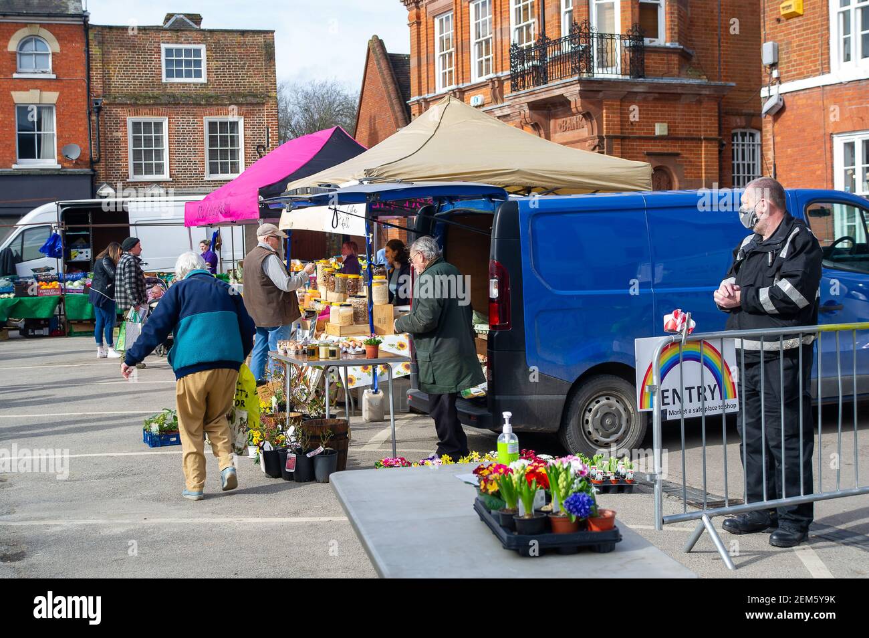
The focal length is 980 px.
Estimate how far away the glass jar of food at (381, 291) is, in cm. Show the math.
Opposite edges: (379, 279), (380, 304)
Actual span ≈ 30.1 cm
Span in the image = √((380 - 379)² + (304 - 279)²) = 25 px
Depth = focal length × actual span / span in the image = 980 × 30.1 / 25 = 1179.9 cm
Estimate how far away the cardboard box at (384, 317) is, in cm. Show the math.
Opposite edges: (383, 304), (383, 335)
Actual span ≈ 35.9 cm
Span in the image = 335 - 304 = 31 px
Depth = focal length × actual span / span in the image = 980 × 35.9 / 31 = 1134.9 cm
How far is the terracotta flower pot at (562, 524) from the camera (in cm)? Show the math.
Opposite edges: (550, 524), (578, 524)
Actual span ≈ 10.1 cm
Span in the image = 578 - 550 = 28 px
Depth = focal length × actual span / span in the image = 980 × 10.1 / 28 = 353.5 cm
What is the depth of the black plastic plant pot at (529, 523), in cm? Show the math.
Opposite edges: (515, 527), (548, 522)
Actual span ≈ 12.0 cm
Span in the image = √((548 - 515)² + (527 - 522)²) = 33 px
Depth = focal length × actual span / span in the image = 980 × 12.0 / 33 = 356.4 cm
